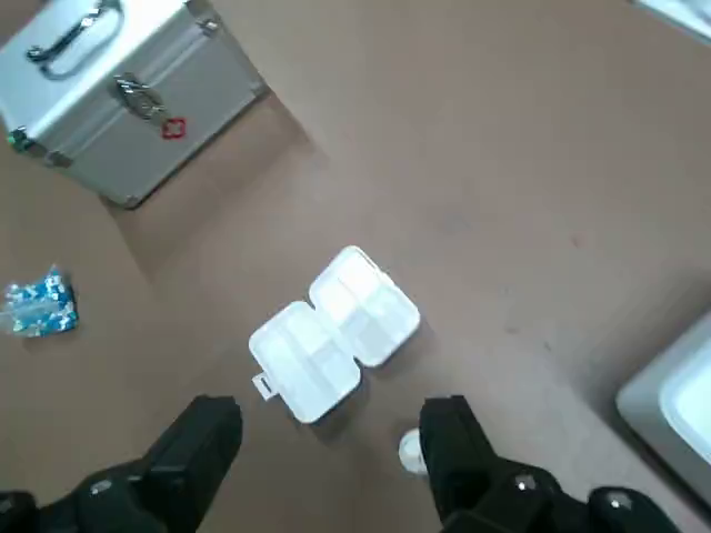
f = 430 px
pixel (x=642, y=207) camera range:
15.5 in
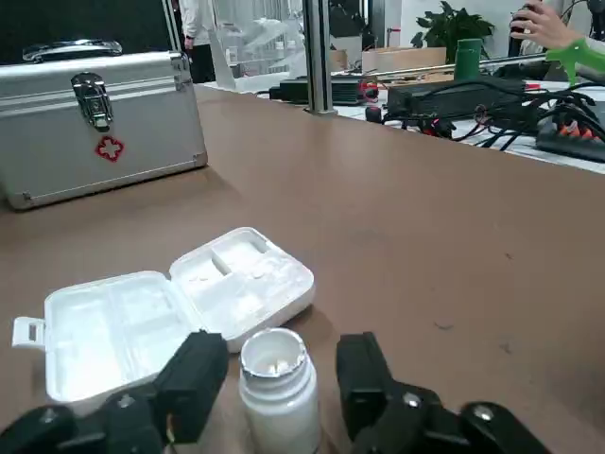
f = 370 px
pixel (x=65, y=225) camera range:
15.8 in
